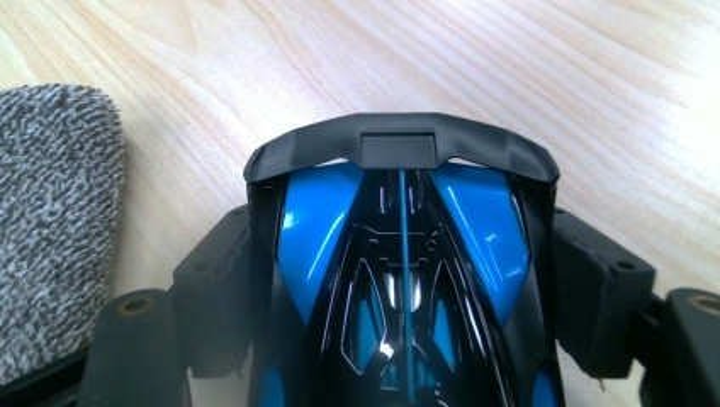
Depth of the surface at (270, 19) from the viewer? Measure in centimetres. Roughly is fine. About 14 cm.
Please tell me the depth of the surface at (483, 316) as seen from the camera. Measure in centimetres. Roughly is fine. Depth: 7 cm.
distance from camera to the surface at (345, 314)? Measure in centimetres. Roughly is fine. Somewhere near 7 cm.
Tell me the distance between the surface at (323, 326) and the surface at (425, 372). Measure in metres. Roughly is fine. I'd say 0.02 m.
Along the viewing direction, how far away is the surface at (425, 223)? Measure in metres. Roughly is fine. Its depth is about 0.07 m.
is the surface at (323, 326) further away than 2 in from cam yes
